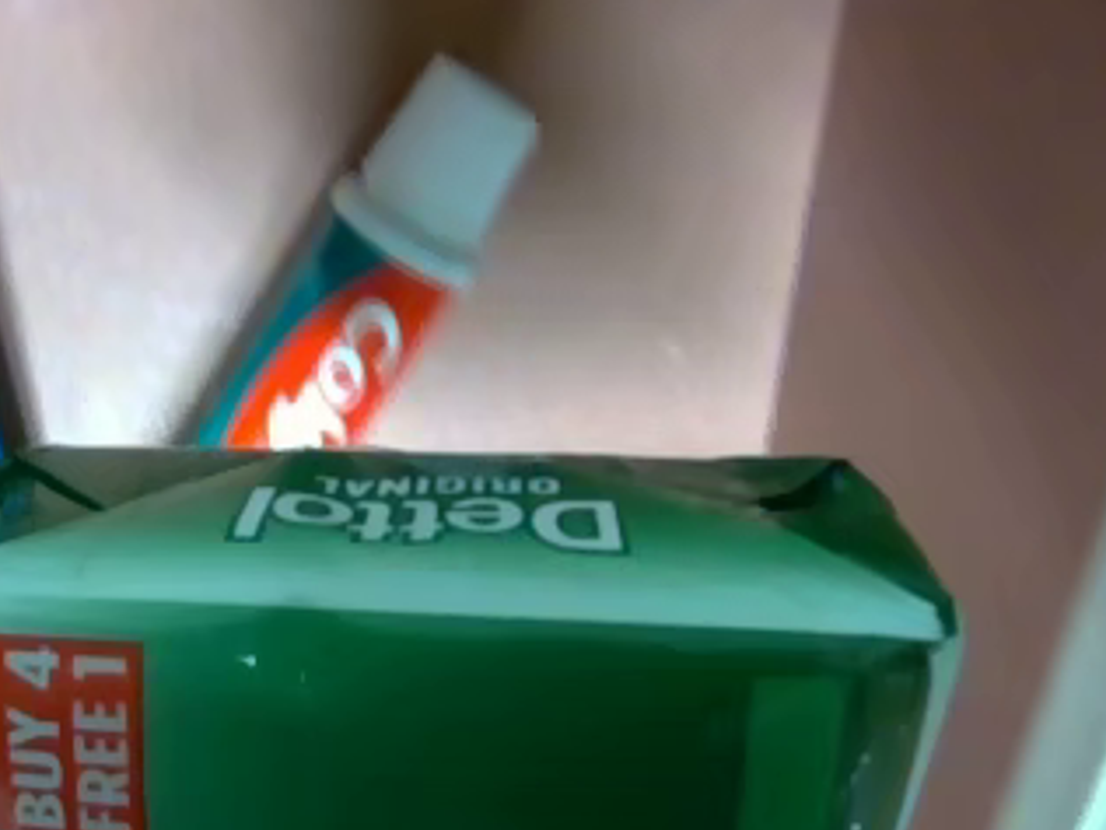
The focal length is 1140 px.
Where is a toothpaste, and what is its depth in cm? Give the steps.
Location: (390, 264)
Edges: (311, 243), (440, 313)
Span in pixels = sqrt((440 - 311)**2 + (313 - 243)**2) = 147 px
Real span ~ 2.1 cm
Depth = focal length * real span / span in pixels = 1140 * 2.1 / 147 = 16.3 cm
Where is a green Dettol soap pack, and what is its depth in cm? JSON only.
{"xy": [428, 740], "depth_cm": 5.5}
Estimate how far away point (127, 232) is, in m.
0.16
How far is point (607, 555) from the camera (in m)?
0.06
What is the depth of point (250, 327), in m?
0.17
